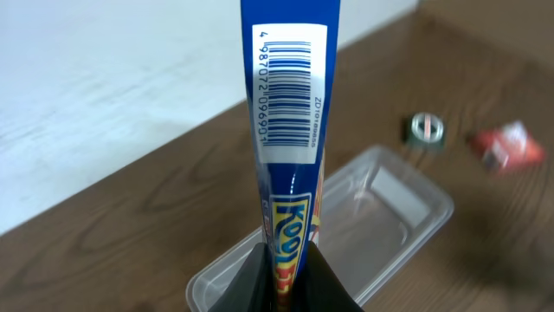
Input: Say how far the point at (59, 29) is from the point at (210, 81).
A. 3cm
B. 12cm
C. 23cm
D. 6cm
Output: C. 23cm
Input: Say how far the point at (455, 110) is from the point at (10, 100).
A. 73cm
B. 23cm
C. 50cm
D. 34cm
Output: A. 73cm
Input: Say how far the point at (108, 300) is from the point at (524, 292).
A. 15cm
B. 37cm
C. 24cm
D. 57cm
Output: D. 57cm
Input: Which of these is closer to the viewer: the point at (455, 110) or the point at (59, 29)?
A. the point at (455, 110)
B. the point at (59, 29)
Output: B. the point at (59, 29)
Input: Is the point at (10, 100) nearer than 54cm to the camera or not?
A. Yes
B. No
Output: A. Yes
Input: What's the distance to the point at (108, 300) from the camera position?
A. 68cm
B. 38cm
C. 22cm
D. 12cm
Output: B. 38cm
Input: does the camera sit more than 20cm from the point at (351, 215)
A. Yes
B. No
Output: A. Yes
